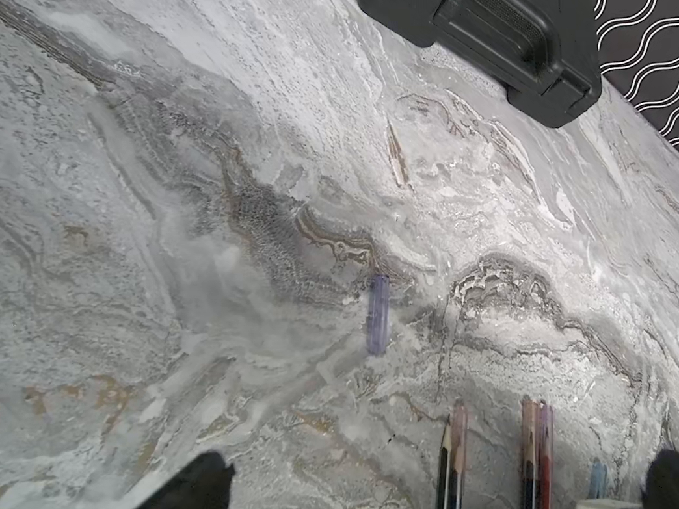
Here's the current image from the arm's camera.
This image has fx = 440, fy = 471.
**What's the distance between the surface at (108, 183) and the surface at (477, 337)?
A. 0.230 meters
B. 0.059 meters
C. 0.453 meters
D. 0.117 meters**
A. 0.230 meters

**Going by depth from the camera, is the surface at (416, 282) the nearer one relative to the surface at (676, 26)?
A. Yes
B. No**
A. Yes

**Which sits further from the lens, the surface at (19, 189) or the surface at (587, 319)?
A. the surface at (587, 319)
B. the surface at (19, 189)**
A. the surface at (587, 319)

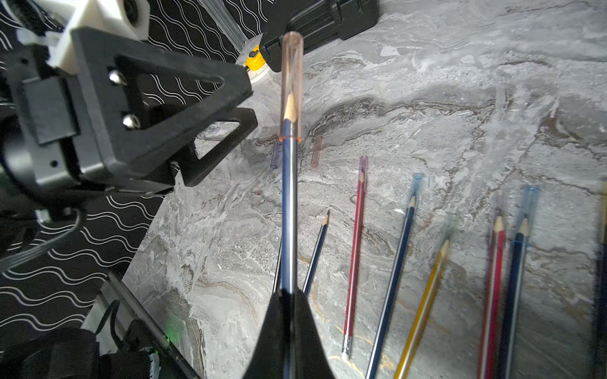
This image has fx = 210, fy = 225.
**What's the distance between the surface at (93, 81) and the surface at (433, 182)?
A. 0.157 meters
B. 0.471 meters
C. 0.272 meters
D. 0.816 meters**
C. 0.272 meters

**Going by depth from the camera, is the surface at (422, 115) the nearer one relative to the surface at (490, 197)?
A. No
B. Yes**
A. No

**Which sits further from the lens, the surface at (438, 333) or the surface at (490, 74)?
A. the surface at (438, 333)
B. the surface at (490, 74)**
B. the surface at (490, 74)

